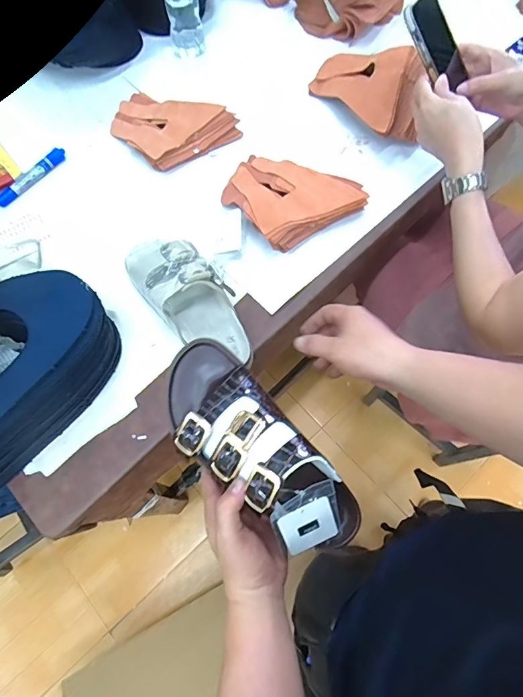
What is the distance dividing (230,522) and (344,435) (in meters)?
0.93

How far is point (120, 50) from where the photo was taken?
0.75 meters

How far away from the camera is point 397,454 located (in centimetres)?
116.5

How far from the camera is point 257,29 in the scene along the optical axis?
0.76 metres

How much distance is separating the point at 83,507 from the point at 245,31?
85.1cm

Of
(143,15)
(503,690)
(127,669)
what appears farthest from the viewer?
(127,669)

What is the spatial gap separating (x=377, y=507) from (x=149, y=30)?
4.079ft

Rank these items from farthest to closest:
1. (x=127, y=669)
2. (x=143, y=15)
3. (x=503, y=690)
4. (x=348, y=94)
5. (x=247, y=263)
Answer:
(x=127, y=669), (x=143, y=15), (x=348, y=94), (x=247, y=263), (x=503, y=690)

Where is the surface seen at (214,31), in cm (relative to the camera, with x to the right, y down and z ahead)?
(-8.9, -59.4, 76.3)

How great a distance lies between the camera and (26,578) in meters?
1.12

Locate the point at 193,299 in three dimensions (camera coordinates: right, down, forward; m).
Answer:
(-0.091, -0.065, 0.543)

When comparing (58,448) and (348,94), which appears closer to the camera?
(58,448)

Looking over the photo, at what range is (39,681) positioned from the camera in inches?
40.76

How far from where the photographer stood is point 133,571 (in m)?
1.12

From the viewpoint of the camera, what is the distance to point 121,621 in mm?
1062

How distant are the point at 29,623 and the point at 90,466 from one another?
93.4 cm

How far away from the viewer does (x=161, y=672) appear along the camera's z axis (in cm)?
100.4

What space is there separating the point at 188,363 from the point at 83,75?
656mm

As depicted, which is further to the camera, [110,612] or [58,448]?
[110,612]

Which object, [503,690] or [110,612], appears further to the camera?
[110,612]

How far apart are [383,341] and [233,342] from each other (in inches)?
8.36

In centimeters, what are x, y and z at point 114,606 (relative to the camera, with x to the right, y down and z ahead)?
(-38.7, 67.9, 107.2)

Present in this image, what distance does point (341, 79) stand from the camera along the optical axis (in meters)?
0.66
